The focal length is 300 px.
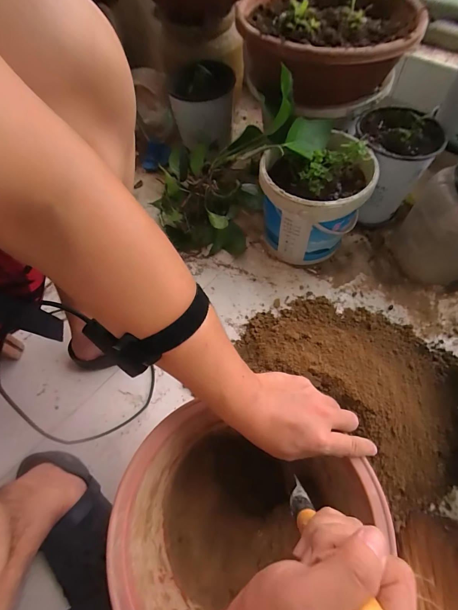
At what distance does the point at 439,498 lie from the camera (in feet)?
1.391

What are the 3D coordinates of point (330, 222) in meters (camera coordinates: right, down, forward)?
(0.181, -0.144, 0.538)

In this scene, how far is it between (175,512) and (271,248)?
0.527 meters

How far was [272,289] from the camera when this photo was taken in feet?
2.089

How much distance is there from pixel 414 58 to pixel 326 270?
0.466 metres

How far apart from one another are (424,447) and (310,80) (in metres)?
0.631

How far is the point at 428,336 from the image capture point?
56.2cm

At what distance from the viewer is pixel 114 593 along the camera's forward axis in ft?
0.834

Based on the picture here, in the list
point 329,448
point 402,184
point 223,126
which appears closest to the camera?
point 329,448

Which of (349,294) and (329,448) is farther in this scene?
(349,294)

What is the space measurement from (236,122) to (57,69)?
0.775 meters

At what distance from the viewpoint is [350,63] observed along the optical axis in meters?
0.513

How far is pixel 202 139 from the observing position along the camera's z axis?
29.80 inches

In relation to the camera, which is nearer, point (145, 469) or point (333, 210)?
point (145, 469)

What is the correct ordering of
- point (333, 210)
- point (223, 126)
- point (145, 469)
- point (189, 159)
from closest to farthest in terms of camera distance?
point (145, 469)
point (333, 210)
point (223, 126)
point (189, 159)

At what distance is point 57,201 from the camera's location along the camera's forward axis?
6.83 inches

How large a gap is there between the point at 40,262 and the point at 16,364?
19.82 inches

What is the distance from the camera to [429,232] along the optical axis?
606 mm

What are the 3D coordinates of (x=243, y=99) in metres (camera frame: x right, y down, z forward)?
(0.045, -0.600, 0.925)

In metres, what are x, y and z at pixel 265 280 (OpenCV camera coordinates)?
(0.080, -0.048, 0.647)

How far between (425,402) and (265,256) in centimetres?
41.3

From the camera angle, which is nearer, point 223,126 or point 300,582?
point 300,582

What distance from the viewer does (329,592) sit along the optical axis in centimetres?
13.5
